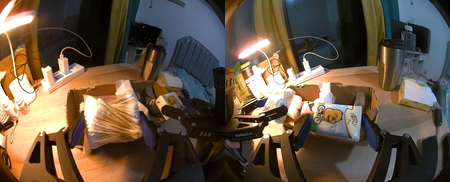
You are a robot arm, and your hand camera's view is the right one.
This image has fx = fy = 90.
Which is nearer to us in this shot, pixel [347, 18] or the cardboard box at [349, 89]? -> The cardboard box at [349, 89].
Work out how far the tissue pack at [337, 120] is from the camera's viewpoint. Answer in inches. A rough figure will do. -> 4 in.
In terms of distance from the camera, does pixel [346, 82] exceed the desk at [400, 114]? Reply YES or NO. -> YES.
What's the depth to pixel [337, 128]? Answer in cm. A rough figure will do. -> 10 cm.
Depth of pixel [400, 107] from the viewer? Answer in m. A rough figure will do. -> 0.20 m.
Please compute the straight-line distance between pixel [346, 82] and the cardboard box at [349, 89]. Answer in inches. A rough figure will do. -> 5 in.
